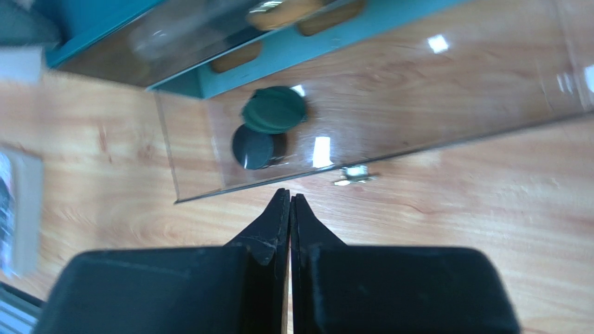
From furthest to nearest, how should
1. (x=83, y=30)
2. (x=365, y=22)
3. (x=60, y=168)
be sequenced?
1. (x=60, y=168)
2. (x=365, y=22)
3. (x=83, y=30)

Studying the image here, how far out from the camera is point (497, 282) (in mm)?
33

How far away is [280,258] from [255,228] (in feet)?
0.081

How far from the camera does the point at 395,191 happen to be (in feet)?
0.876

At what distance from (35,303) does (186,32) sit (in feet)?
1.943

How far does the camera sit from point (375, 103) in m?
0.270

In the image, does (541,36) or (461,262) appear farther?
(541,36)

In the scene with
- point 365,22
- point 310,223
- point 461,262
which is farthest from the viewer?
point 365,22

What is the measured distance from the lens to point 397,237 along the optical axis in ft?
0.880

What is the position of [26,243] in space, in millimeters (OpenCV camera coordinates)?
(-442, 128, 491)

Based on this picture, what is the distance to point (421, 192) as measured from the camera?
0.848 ft

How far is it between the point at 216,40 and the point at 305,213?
0.163m

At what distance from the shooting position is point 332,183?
11.44 inches

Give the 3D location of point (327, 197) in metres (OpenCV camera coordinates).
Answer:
(0.034, 0.031, 0.293)

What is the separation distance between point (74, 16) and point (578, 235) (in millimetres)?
378

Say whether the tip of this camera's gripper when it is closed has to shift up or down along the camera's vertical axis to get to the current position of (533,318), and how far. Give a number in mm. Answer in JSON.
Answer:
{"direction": "down", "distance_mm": 102}

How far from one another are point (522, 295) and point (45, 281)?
26.00 inches

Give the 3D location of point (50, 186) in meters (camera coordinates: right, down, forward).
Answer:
(-0.394, 0.033, 0.481)

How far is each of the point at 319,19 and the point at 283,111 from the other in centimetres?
9.5

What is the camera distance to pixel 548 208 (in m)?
0.223

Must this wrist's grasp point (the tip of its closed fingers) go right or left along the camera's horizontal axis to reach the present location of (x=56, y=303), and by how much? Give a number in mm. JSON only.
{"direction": "left", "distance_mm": 24}

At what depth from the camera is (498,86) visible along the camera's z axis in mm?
231

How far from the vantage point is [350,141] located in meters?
0.281

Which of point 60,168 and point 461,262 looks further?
point 60,168

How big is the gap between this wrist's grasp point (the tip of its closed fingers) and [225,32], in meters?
0.134

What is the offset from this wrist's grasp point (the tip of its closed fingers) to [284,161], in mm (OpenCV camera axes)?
(-8, -22, 160)

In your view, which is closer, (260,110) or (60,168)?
(260,110)
